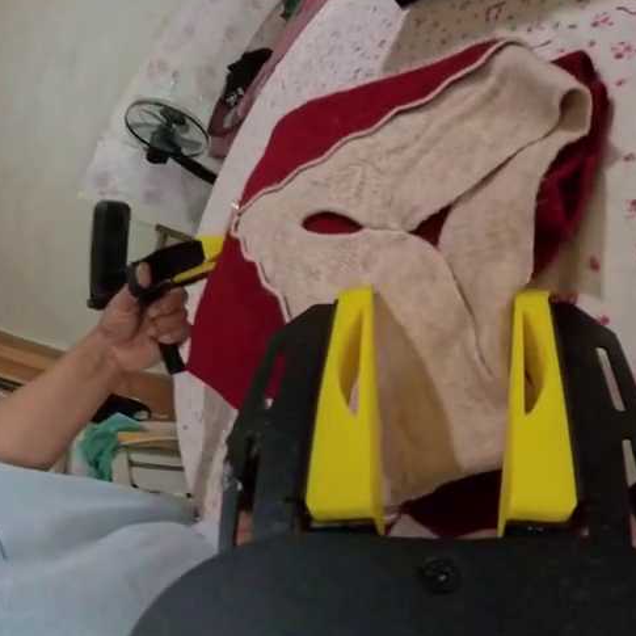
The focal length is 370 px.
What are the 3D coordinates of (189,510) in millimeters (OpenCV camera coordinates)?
(-207, 281, 513)

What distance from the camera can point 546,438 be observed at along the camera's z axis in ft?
0.207

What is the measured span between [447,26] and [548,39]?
0.153 m

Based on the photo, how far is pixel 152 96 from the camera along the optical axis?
1.925m

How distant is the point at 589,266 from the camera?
135 millimetres

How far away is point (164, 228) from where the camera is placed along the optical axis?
2.088 meters

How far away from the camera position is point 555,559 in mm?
41

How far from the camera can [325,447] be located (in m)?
0.076

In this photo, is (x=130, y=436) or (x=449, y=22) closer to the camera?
(x=449, y=22)

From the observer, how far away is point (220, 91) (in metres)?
2.072

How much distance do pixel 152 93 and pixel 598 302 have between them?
2497mm

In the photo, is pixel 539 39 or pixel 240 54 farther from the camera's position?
pixel 240 54

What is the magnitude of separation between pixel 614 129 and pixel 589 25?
0.103 m

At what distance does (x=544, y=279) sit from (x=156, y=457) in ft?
3.937

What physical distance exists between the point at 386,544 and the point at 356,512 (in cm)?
1.4

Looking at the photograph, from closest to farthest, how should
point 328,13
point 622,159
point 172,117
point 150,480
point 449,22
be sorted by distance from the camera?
point 622,159 → point 449,22 → point 328,13 → point 150,480 → point 172,117

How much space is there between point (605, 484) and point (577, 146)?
16.7 centimetres

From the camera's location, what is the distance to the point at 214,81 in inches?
79.99

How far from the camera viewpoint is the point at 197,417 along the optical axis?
0.586 m

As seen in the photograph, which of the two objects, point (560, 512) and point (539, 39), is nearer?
point (560, 512)

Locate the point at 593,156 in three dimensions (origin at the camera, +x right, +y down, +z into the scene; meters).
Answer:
(0.132, -0.082, 0.135)

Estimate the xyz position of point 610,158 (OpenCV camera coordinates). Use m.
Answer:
(0.141, -0.082, 0.131)

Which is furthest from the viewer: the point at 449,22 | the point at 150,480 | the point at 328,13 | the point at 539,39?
the point at 150,480
